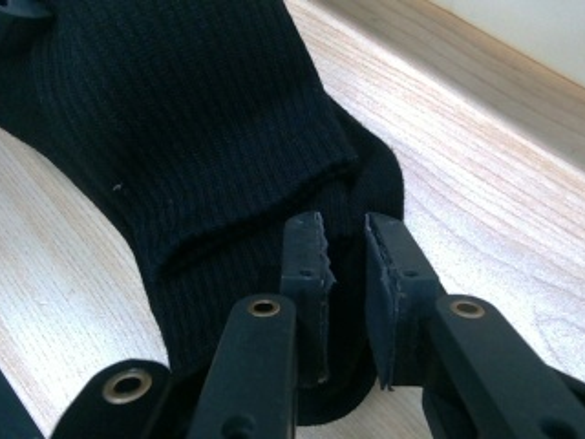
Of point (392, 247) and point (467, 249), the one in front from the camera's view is point (392, 247).
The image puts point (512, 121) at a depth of 0.131 meters.
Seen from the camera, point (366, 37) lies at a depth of 0.153 meters.
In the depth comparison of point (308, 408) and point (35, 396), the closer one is point (308, 408).
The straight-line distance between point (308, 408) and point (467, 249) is 0.068 meters.
